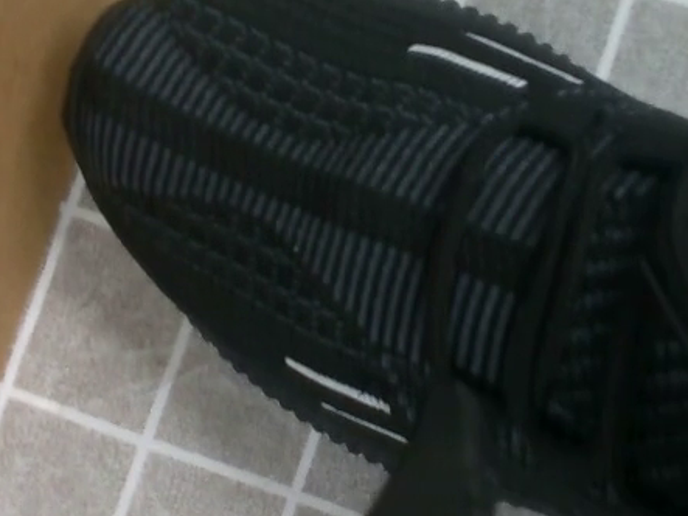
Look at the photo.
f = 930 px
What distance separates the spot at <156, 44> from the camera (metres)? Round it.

0.21

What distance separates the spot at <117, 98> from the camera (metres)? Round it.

0.21

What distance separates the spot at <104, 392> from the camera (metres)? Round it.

0.24

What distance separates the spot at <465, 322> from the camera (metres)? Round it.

0.16

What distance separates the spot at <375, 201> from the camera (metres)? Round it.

0.18

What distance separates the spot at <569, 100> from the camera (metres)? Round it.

0.17

